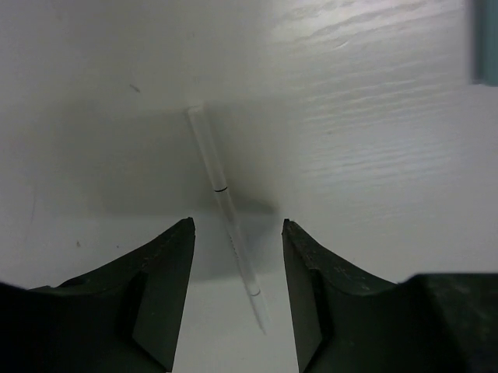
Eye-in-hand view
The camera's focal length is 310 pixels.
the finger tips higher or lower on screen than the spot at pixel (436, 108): Lower.
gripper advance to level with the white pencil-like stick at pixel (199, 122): 1 in.
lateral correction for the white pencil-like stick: Left.
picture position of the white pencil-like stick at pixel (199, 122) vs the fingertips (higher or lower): Higher.
